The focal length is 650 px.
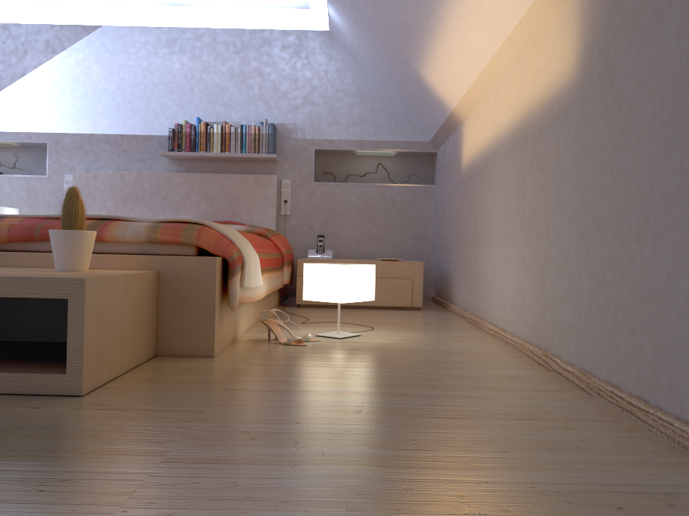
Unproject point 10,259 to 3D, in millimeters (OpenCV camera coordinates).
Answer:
(-1193, 5, 2315)

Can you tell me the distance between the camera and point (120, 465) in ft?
3.81

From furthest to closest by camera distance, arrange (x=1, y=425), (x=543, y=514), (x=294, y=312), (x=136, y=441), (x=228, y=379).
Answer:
(x=294, y=312) > (x=228, y=379) > (x=1, y=425) > (x=136, y=441) > (x=543, y=514)

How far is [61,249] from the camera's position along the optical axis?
203cm

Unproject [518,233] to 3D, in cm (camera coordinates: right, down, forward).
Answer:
(74, -10, 274)

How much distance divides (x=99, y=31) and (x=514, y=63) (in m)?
3.85

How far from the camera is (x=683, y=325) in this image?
138 cm

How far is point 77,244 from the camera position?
2.04 meters

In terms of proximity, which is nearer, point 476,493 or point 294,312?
point 476,493

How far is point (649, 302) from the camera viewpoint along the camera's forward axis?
5.05 ft

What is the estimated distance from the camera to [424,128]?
5.14m

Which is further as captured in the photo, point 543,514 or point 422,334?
point 422,334

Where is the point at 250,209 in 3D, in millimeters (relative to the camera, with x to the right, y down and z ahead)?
(-756, -396, 5236)

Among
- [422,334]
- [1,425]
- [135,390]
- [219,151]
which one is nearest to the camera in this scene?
[1,425]

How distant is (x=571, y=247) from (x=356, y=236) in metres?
3.32

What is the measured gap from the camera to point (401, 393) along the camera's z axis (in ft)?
5.93

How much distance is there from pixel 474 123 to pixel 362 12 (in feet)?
3.66

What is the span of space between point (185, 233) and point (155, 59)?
11.3 ft

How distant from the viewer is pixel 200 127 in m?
5.14

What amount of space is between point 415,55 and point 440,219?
1.49 meters

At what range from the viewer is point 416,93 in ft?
14.9

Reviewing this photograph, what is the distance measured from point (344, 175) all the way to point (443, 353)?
3308mm

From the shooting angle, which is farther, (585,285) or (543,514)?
(585,285)
